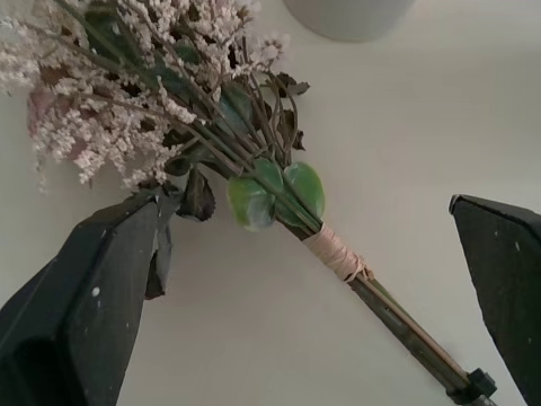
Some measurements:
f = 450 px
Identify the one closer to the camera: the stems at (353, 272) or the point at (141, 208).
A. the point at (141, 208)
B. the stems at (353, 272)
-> A
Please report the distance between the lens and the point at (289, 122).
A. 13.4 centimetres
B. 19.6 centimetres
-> B
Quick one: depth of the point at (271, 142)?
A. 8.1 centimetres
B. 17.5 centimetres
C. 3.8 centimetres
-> B
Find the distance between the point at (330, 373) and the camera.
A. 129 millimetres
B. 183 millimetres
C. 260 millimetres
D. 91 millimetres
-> B
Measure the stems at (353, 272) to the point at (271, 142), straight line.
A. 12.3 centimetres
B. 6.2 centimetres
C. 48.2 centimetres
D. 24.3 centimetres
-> B
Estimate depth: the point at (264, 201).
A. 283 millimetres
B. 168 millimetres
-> B
